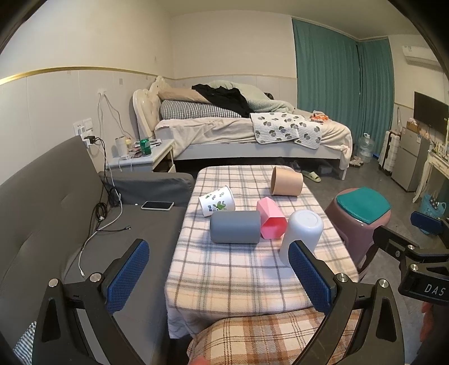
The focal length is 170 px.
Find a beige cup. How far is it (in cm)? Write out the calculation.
Pixel: (286, 181)
Endpoints: (285, 195), (287, 169)
Size in pixels = √((287 − 285)² + (195 − 169)²) = 26 px
Actual size ≈ 7.8 cm
Distance = focal length × actual size / size in pixels = 170 × 7.8 / 26 = 51.0 cm
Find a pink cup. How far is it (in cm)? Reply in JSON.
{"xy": [273, 222], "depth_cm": 35.1}
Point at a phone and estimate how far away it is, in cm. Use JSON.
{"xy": [150, 205], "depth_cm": 84.4}
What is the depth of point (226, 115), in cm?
148.2
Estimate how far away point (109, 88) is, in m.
0.929
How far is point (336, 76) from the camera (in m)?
2.121
